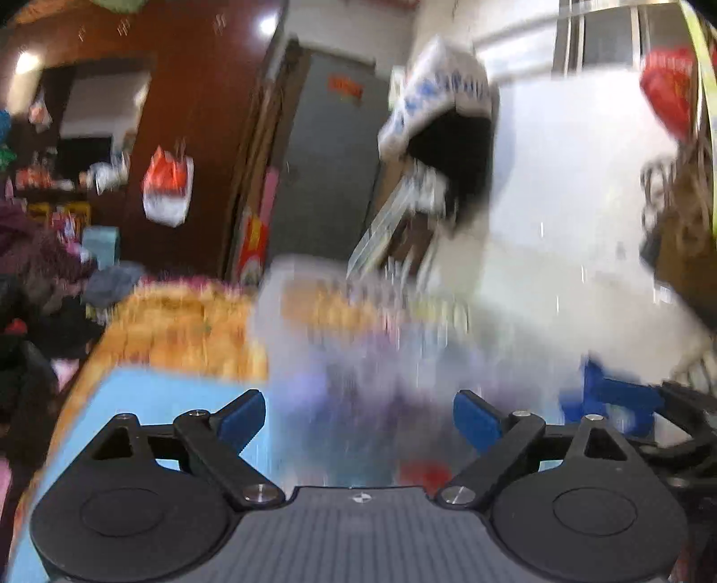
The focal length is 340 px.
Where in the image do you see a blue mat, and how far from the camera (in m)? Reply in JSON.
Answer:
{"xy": [157, 395], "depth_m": 0.274}

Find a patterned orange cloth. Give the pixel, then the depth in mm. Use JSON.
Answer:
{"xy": [179, 328], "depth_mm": 847}

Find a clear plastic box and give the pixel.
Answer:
(371, 341)

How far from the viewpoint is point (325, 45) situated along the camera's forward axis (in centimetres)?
206.3

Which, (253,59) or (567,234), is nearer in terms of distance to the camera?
(567,234)

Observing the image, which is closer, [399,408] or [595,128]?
[399,408]

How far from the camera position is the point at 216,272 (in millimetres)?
2152

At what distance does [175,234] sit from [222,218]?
1.130 feet

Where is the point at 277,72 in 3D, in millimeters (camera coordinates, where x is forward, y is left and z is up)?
(2072, 645, 1946)

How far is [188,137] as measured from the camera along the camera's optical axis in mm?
1740

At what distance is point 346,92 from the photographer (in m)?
2.135

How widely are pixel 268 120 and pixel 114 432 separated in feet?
8.709

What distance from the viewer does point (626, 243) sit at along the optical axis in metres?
0.627

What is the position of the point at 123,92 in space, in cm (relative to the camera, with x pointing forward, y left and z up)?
(171.8, 189.9, 182.0)

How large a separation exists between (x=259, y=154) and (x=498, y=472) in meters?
2.608

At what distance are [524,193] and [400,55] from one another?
220.1cm

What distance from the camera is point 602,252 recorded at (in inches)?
27.69

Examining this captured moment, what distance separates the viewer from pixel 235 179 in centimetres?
202.1

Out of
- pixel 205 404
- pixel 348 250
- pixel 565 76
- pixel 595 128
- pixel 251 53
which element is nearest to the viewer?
pixel 205 404

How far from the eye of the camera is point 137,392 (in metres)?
0.267

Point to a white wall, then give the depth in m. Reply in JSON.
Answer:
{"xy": [582, 202], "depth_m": 0.768}
